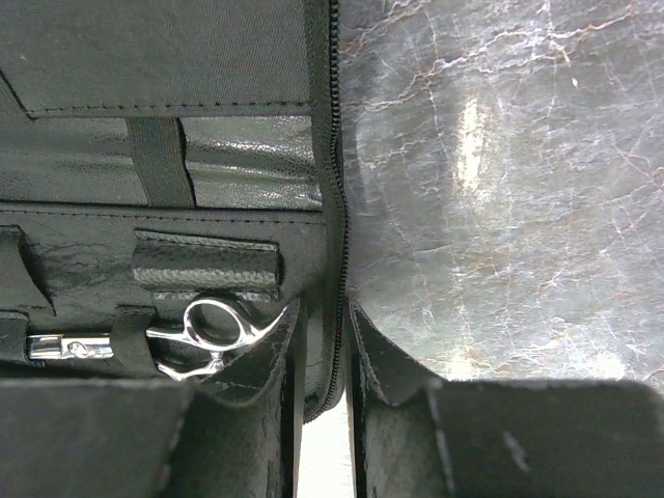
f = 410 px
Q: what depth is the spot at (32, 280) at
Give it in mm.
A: 163 mm
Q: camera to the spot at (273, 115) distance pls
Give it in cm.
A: 11.9 cm
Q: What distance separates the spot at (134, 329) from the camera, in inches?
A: 6.4 in
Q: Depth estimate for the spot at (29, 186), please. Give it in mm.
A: 146 mm
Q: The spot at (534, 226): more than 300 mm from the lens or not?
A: No
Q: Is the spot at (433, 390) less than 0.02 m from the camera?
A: No
